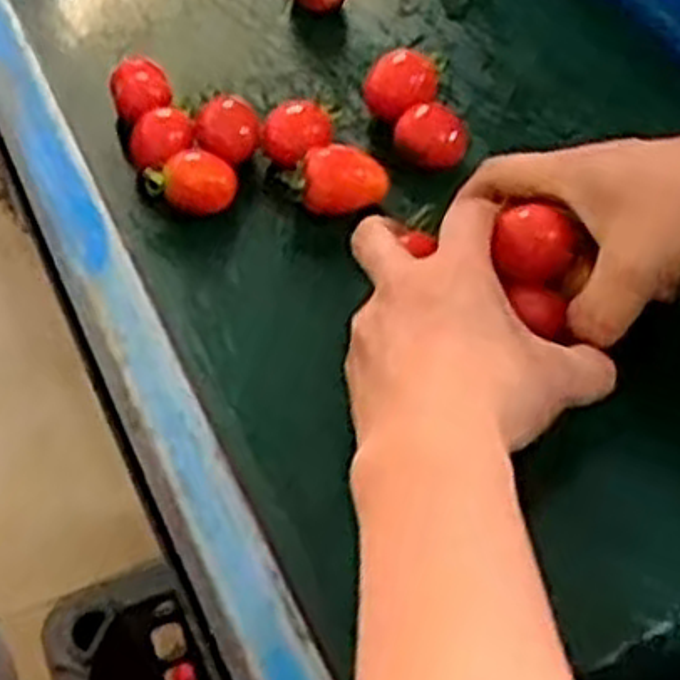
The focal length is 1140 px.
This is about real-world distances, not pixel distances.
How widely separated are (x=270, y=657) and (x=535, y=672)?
8.7 cm

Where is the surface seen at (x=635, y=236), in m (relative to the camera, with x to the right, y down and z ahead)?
(0.109, -0.039, 0.434)

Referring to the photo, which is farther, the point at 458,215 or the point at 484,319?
the point at 458,215

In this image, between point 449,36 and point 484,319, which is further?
point 449,36

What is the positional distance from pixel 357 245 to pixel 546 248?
0.076 m

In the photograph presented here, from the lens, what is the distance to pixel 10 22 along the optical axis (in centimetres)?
52.2

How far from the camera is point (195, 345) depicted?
1.581 ft

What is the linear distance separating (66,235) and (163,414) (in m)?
0.095

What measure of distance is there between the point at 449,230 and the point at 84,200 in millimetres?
149

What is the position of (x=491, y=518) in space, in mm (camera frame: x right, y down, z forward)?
(44, 52, 349)

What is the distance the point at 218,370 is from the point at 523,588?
18.5 centimetres

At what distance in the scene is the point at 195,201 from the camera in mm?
514

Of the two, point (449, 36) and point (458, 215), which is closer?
point (458, 215)

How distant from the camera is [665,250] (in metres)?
0.426

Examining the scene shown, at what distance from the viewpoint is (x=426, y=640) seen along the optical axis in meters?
0.317

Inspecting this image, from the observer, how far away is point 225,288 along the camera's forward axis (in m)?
0.508

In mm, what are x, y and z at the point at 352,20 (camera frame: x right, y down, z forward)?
(7, -172, 605)

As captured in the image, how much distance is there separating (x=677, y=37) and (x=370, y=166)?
0.548 feet

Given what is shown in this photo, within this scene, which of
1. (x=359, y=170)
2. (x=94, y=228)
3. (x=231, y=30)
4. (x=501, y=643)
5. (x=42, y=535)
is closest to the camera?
(x=501, y=643)

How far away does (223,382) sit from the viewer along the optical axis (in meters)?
0.472

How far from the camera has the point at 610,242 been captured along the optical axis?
44.1cm

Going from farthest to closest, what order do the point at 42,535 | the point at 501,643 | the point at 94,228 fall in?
the point at 42,535 → the point at 94,228 → the point at 501,643

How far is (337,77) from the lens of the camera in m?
0.583
